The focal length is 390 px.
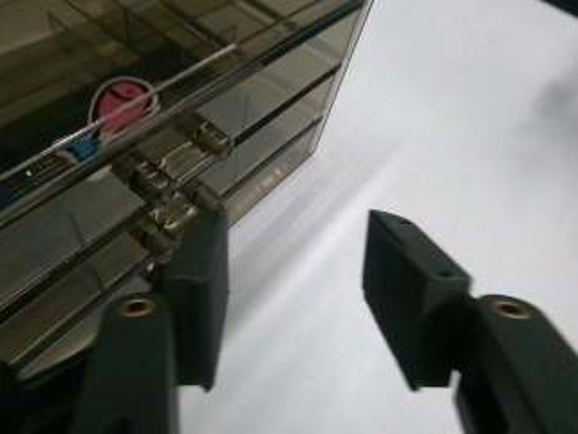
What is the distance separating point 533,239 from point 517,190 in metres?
0.039

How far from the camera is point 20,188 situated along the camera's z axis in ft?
0.267

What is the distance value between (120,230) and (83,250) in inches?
0.52

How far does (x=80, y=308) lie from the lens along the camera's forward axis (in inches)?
5.14

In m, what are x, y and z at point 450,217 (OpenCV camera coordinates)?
(0.101, 0.001, 0.252)

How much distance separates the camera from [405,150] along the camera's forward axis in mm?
277

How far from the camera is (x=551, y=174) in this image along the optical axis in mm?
298

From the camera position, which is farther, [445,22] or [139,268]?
[445,22]

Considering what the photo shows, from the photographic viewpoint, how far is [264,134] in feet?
0.557

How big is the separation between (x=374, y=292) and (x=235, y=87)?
0.251ft

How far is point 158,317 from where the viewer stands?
6.5cm

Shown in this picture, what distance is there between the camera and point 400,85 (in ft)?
1.040

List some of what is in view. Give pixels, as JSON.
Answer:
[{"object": "red round sticker", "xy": [120, 102]}, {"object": "small metal latch", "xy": [176, 194]}]

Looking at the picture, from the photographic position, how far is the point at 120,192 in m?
0.109

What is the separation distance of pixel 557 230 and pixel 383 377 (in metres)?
0.168

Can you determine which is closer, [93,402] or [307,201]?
[93,402]

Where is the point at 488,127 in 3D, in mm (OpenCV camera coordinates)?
(154, -69, 312)

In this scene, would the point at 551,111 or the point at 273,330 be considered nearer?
the point at 273,330
